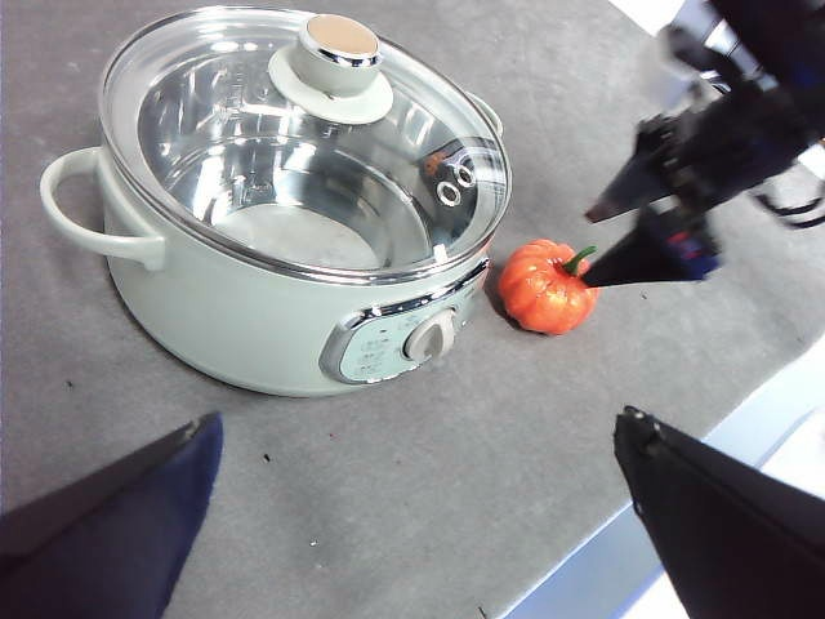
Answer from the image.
Q: Hey, quick one: is the knob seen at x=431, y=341 or the pot seen at x=304, y=187 farther from the gripper's fingertips?
A: pot
Q: Would moving right or moving left take the gripper away from the lid?
A: right
Q: Which vertical direction in image space increases the gripper's clearance from the lid?
A: down
Q: Are my jaws positioned on the left of the pumpkin? Reply YES or NO.
A: YES
Q: what move in the camera's directions, left/right, up/down and forward/back, gets the pot seen at x=304, y=187 to where the green stem seen at x=571, y=265 is? (Unit: inches)
A: right: 8.6, down: 2.5, back: 0.1
Q: In the displayed image, does the pumpkin lie down or up relative to the pot seen at x=304, y=187?
A: down
